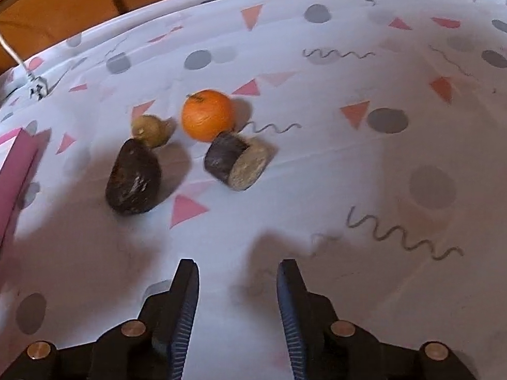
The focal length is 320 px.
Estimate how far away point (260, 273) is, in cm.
16.1
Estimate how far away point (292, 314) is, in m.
0.089
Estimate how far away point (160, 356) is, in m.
0.070
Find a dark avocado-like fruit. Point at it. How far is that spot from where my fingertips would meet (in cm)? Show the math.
Where the fingertips would meet: at (240, 269), depth ≈ 12.9 cm
Dark avocado-like fruit: at (134, 182), depth ≈ 19.1 cm
Forward = object depth - fingertip depth = 19.1 - 12.9 = 6.2 cm
Right of the fingertips ≈ -6.5 cm
Down from the fingertips ≈ -3.6 cm
Distance = √(forward² + right² + down²) = √(6.2² + (-6.5)² + (-3.6)²) = 9.7 cm
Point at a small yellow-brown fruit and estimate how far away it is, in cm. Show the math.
Pixel: (151, 131)
Opposite edges: (133, 119), (167, 141)
Span in the image = √((167 - 133)² + (141 - 119)²) = 40 px
Physical span ≈ 3.2 cm
Distance from the camera = focal length × physical span / span in the image = 320 × 3.2 / 40 = 25.6 cm
